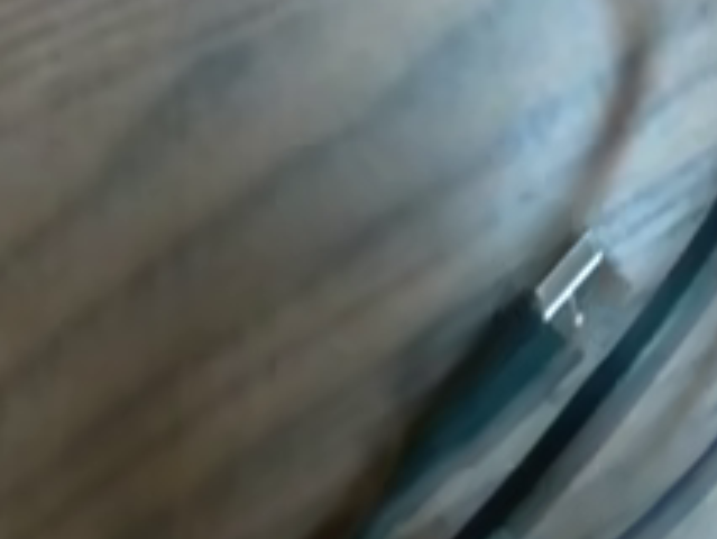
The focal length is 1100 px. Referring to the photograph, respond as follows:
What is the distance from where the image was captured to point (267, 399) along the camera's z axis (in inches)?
6.81

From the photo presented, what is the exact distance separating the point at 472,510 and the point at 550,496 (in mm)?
12

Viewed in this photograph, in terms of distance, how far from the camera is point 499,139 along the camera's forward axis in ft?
0.56

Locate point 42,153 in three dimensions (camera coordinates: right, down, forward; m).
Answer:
(-0.047, -0.017, 0.175)

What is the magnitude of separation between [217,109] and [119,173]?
0.02m

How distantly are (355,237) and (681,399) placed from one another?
0.06 metres

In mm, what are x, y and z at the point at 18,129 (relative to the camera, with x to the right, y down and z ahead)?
(-51, -21, 175)

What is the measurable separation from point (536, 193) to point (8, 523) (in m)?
0.10

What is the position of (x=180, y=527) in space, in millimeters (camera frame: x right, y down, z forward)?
(-27, 40, 174)

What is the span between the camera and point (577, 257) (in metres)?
0.17

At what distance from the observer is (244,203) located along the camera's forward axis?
6.81 inches

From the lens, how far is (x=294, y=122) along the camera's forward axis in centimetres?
17.2

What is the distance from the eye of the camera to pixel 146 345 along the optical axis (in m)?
0.17

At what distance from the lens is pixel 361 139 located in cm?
17.2

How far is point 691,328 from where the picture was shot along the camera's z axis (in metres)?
0.17

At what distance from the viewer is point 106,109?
174 millimetres
